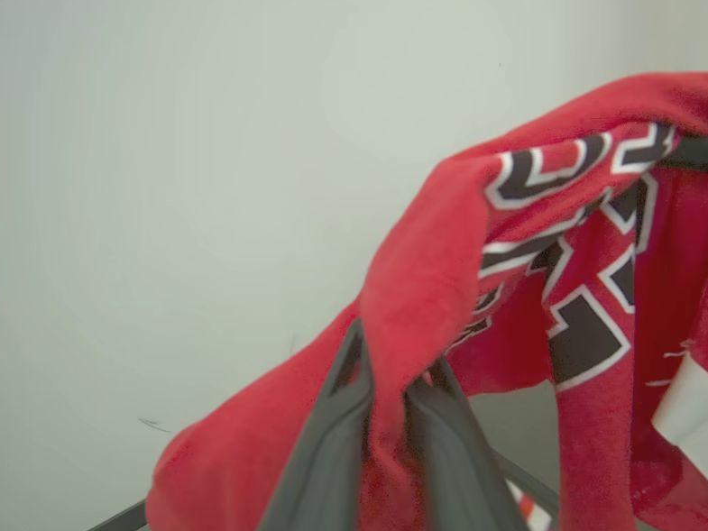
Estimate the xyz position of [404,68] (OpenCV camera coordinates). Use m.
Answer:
(0.096, -0.375, 0.834)

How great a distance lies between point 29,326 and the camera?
2.117 ft

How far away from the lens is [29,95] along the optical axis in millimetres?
576

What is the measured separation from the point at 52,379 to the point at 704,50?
2070 mm

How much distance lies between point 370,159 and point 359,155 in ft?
0.085

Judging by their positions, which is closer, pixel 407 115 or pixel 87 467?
pixel 87 467

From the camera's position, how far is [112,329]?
703mm

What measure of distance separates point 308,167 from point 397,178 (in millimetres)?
198

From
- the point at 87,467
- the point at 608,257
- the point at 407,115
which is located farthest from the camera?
the point at 407,115

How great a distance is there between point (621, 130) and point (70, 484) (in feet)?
2.954

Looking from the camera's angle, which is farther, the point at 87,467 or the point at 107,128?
the point at 87,467

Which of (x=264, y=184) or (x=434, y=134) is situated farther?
(x=434, y=134)

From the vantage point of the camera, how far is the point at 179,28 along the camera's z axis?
635 millimetres

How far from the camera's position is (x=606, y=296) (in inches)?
5.13

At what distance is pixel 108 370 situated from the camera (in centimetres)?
71.5

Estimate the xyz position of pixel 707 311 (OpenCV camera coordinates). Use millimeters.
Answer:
(118, 15, 135)

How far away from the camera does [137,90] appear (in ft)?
2.076

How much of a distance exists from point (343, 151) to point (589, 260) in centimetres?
72.6

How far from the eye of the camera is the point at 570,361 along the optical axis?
0.137 metres

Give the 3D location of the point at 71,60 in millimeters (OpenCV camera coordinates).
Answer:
(-361, -263, 587)

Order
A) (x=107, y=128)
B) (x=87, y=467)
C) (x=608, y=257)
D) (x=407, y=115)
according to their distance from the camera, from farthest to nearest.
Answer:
(x=407, y=115)
(x=87, y=467)
(x=107, y=128)
(x=608, y=257)

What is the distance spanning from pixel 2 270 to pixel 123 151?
0.222m

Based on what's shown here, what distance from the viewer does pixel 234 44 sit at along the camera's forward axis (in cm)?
67.6
